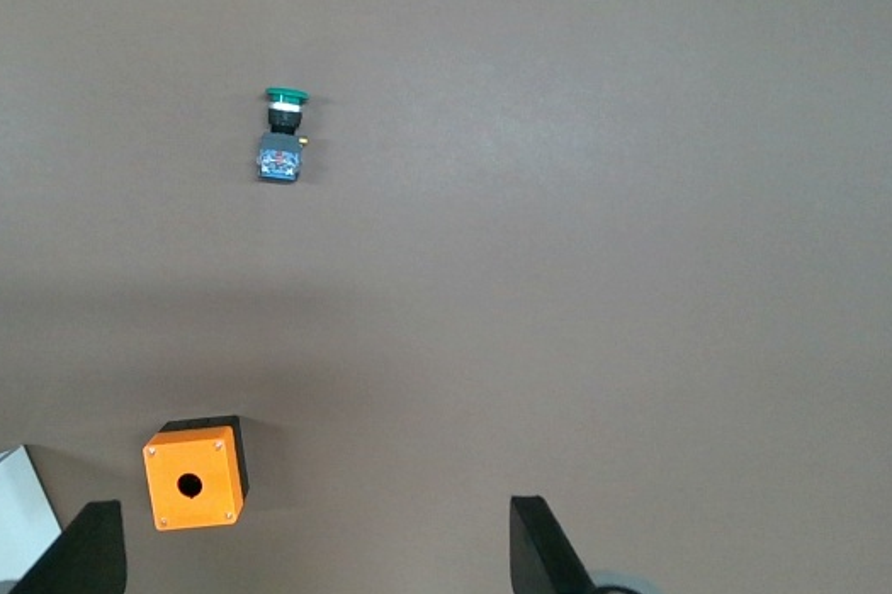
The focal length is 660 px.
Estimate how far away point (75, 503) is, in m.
0.64
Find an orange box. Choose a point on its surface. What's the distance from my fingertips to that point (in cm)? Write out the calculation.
Where the fingertips would meet: at (317, 509), depth: about 16.4 cm
Orange box: at (196, 470), depth: about 56.7 cm
Ahead = object depth - fingertip depth = 56.7 - 16.4 = 40.3 cm
Right of the fingertips: about -13.1 cm
Down from the fingertips: about 11.3 cm
Distance = sqrt(ahead^2 + right^2 + down^2) = sqrt(40.3^2 + (-13.1)^2 + 11.3^2) = 43.9 cm
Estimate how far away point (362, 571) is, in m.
0.64
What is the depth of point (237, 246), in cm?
60.5
